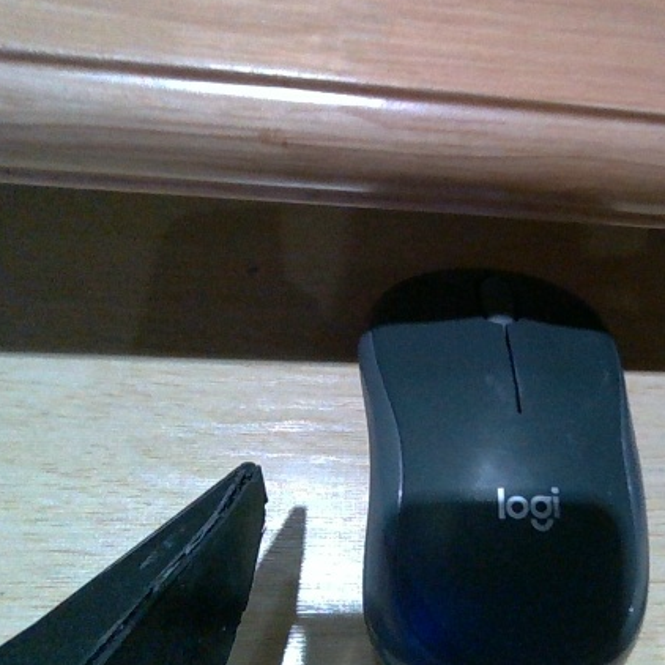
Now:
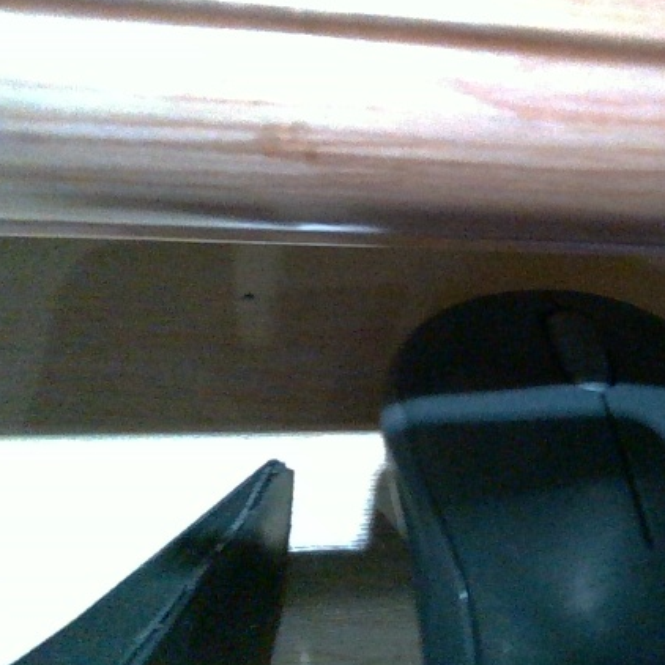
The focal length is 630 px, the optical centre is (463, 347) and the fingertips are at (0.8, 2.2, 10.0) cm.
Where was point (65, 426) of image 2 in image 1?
[159, 351]
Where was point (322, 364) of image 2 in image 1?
[328, 317]
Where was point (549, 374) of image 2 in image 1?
[472, 312]
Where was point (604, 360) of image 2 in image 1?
[511, 306]
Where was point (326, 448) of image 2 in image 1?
[329, 372]
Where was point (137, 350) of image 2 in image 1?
[211, 303]
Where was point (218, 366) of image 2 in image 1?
[262, 317]
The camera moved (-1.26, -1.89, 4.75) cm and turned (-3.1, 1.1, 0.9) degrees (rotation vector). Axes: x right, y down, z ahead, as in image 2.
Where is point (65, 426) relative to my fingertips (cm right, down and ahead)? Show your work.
In image 1: (159, 351)
Lens distortion: small
Corrected for the turn = (159, 351) rotated by (3.1, -1.1, -0.9) degrees = (143, 322)
Disparity in y = 322 − 426 = -104 px
Pixels from centre = 322 − 347 = -25 px
Depth = (focal length × move down − pixels from centre × move ahead) ÷ disparity = (630 × (-1.89) − (-25) × 4.75) ÷ (-104) = (-1190.7 − (-118.75)) ÷ (-104) = -1071.95 ÷ (-104) = 10.3 cm
Right of the camera = (x − centre x) × depth ÷ focal length = (65 − 463) × 10.3 ÷ 630 = -6.5 cm
Down from the camera = (y − centre y) × depth ÷ focal length = (426 − 347) × 10.3 ÷ 630 = 1.3 cm
From the fingertips = (right, down, depth) − fingertips = (-6.5, 1.3, 10.3) − (0.8, 2.2, 10.0) = (-7.3, -0.9, 0.3) cm
Is that point where the fingertips would close? no
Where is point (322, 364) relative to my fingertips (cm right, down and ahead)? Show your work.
In image 1: (328, 317)
Lens distortion: small
Corrected for the turn = (328, 317) rotated by (3.1, -1.1, -0.9) degrees = (314, 285)
Disparity in y = 285 − 364 = -79 px
Pixels from centre = 285 − 347 = -62 px
Depth = (focal length × move down − pixels from centre × move ahead) ÷ disparity = (630 × (-1.89) − (-62) × 4.75) ÷ (-79) = (-1190.7 − (-294.5)) ÷ (-79) = -896.2 ÷ (-79) = 11.3 cm
Right of the camera = (x − centre x) × depth ÷ focal length = (322 − 463) × 11.3 ÷ 630 = -2.5 cm
Down from the camera = (y − centre y) × depth ÷ focal length = (364 − 347) × 11.3 ÷ 630 = 0.3 cm
From the fingertips = (right, down, depth) − fingertips = (-2.5, 0.3, 11.3) − (0.8, 2.2, 10.0) = (-3.3, -1.9, 1.3) cm
Is that point where the fingertips would close? no
